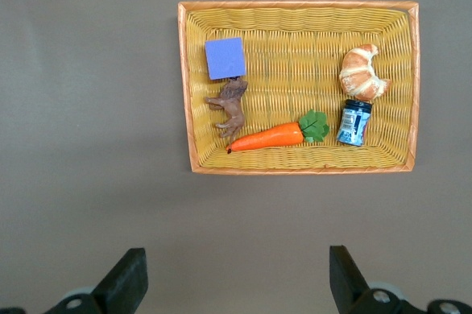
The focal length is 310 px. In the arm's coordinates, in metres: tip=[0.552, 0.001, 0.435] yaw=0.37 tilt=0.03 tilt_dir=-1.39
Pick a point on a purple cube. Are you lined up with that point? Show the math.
Purple cube: at (224, 52)
Going straight down, the gripper lands at: (252, 138)
Offset right in the picture ≈ -0.043 m
Offset up in the picture ≈ 0.146 m
Picture right, in the arm's axes = (cos(yaw), sin(yaw)) = (cos(0.37), sin(0.37)) = (0.932, 0.362)
Picture up, in the arm's axes = (-sin(yaw), cos(yaw)) = (-0.362, 0.932)
Move = offset right × picture right + offset up × picture up = -0.043 × (0.932, 0.362) + 0.146 × (-0.362, 0.932) = (-0.093, 0.121) m
Target = tip + move = (0.552, 0.001) + (-0.093, 0.121) = (0.459, 0.122) m
Length of the move = √((-0.093)² + 0.121²) = 0.153 m
Lined up (within 0.02 m)? 0.153 ≥ 0.02, so no
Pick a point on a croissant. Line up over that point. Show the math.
Croissant: at (360, 82)
Going straight down, the gripper lands at: (252, 138)
Offset right in the picture ≈ 0.185 m
Offset up in the picture ≈ 0.096 m
Picture right, in the arm's axes = (cos(yaw), sin(yaw)) = (cos(0.37), sin(0.37)) = (0.932, 0.362)
Picture up, in the arm's axes = (-sin(yaw), cos(yaw)) = (-0.362, 0.932)
Move = offset right × picture right + offset up × picture up = 0.185 × (0.932, 0.362) + 0.096 × (-0.362, 0.932) = (0.138, 0.156) m
Target = tip + move = (0.552, 0.001) + (0.138, 0.156) = (0.690, 0.157) m
Length of the move = √(0.138² + 0.156²) = 0.208 m
Lined up to begin with (within 0.02 m)? 0.208 ≥ 0.02, so no
